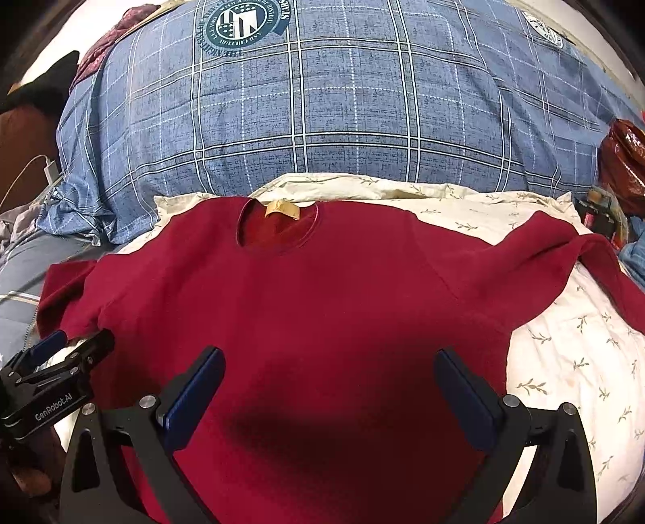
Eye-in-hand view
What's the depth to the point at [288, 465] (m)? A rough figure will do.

0.10m.

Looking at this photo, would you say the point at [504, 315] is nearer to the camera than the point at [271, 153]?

Yep.

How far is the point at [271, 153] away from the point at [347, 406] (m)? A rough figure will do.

0.31m.

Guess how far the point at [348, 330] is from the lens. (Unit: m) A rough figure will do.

0.15m.

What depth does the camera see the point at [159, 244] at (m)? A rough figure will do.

0.24m.

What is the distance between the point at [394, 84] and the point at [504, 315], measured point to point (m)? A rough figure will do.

0.30m.

